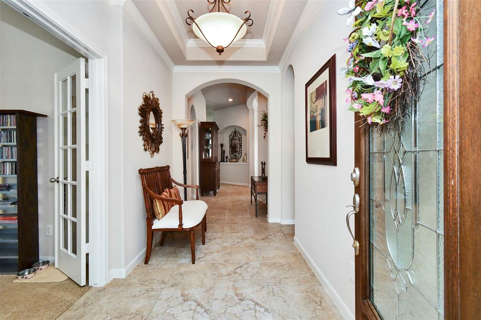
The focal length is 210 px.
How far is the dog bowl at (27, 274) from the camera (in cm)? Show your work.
Opposite edges: (17, 275), (35, 271)
Real size ≈ 18.7 cm
Size in pixels = √((35 - 17)² + (275 - 271)²) = 18 px
Distance = focal length × real size / size in pixels = 210 × 18.7 / 18 = 218.2 cm
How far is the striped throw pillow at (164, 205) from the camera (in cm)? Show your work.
Opposite edges: (153, 211), (173, 194)
Real size ≈ 30.3 cm
Size in pixels = √((173 - 153)² + (211 - 194)²) = 26 px
Distance = focal length × real size / size in pixels = 210 × 30.3 / 26 = 244.7 cm
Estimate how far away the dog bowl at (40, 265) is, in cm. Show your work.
Opposite edges: (32, 267), (49, 263)
Real size ≈ 19.0 cm
Size in pixels = √((49 - 32)² + (267 - 263)²) = 17 px
Distance = focal length × real size / size in pixels = 210 × 19.0 / 17 = 234.7 cm
